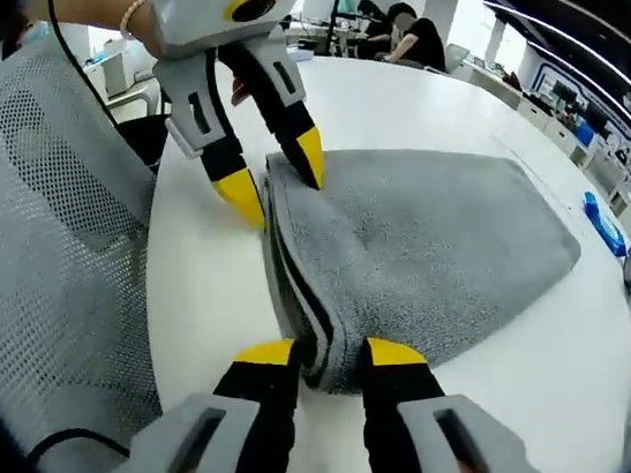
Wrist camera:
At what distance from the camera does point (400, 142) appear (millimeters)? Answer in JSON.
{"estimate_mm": 266}
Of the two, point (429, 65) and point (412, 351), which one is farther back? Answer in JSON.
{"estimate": "point (429, 65)"}
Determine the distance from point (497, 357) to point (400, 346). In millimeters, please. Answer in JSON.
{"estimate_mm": 94}
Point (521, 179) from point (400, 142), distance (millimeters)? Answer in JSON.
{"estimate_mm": 195}
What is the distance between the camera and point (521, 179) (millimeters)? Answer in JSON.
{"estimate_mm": 248}
